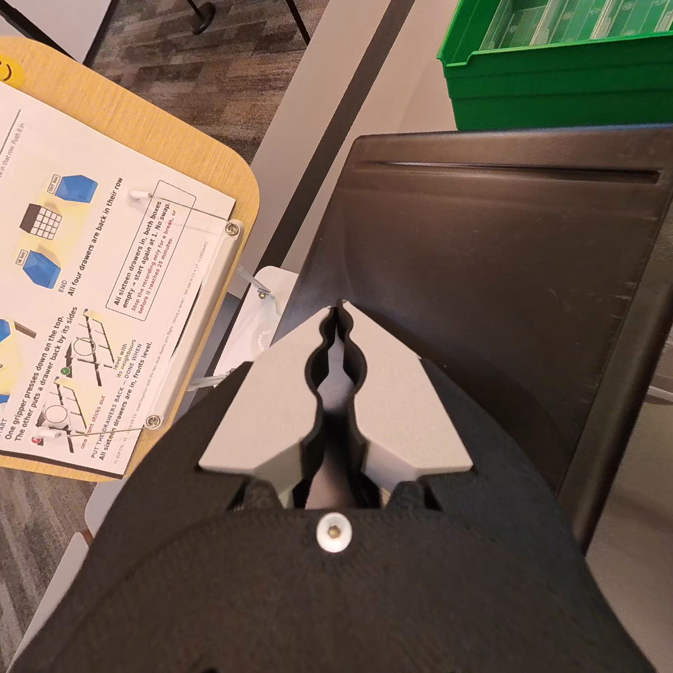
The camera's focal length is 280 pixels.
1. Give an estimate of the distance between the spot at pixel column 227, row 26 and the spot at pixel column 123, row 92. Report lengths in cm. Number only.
271
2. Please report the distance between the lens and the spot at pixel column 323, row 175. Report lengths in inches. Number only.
18
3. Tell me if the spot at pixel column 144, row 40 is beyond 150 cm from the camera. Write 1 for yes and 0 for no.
1
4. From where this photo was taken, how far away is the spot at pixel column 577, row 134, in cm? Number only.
12
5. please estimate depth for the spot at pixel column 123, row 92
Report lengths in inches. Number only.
10
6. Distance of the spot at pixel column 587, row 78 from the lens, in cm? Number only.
26
